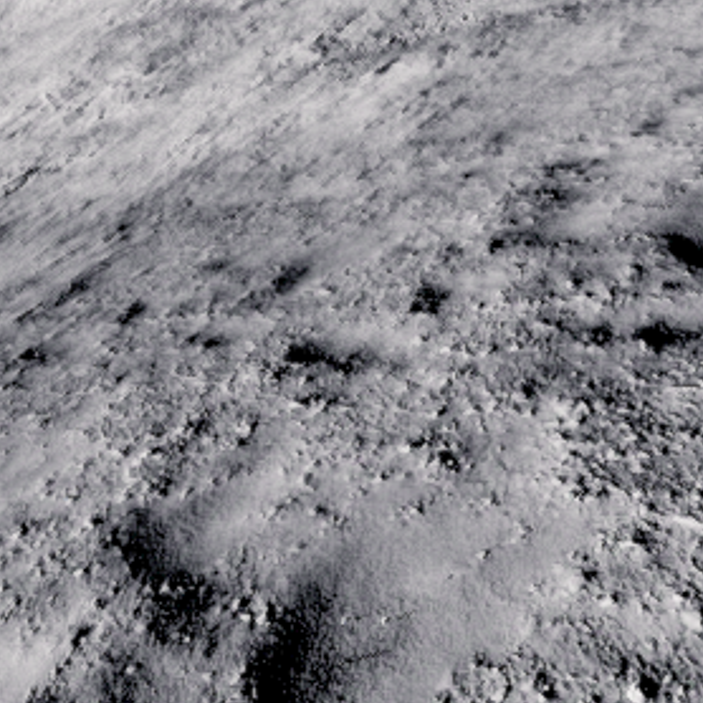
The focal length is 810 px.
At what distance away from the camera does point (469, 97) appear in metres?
14.3

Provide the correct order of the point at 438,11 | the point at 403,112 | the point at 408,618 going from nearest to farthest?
the point at 408,618 < the point at 403,112 < the point at 438,11

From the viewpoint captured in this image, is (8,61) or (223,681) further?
(8,61)

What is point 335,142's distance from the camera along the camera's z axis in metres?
15.0

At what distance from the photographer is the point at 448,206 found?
8.96 m

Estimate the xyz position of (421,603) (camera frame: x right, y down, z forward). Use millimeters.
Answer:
(270, 1000, 3111)

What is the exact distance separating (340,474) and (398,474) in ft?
1.25

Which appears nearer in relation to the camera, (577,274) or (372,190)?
(577,274)

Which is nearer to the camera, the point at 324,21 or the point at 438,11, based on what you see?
the point at 438,11

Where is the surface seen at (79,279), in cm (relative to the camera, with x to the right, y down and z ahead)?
(-347, -80, 1205)

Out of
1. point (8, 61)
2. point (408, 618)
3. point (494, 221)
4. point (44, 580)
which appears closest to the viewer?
point (408, 618)

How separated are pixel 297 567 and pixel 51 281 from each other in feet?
32.0

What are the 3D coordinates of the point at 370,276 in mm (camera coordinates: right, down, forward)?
(215, -612, 7589)

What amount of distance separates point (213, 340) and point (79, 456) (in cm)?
178

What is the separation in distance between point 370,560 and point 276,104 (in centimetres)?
1913

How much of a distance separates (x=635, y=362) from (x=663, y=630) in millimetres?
2074

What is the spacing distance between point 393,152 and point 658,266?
300 inches

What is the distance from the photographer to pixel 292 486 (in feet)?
14.6

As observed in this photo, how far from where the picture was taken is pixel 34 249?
15.7 metres

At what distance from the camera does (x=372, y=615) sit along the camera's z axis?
316cm

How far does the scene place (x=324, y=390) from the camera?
5.54 meters

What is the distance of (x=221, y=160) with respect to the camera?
1770cm

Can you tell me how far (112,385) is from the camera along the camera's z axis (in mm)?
7308
